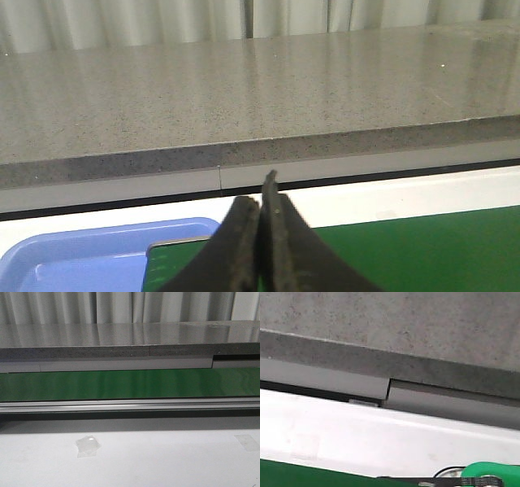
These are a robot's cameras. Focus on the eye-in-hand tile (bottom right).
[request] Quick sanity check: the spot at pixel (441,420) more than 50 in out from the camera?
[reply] No.
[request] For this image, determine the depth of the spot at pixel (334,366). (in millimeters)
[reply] Around 532 mm.
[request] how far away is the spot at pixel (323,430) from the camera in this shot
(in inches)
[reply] About 20.9 in.
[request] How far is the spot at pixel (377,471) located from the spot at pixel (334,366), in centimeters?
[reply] 13.8 cm
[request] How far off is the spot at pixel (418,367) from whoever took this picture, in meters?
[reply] Roughly 0.525 m from the viewpoint.
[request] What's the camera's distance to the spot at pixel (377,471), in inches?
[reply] That's 19.4 in.
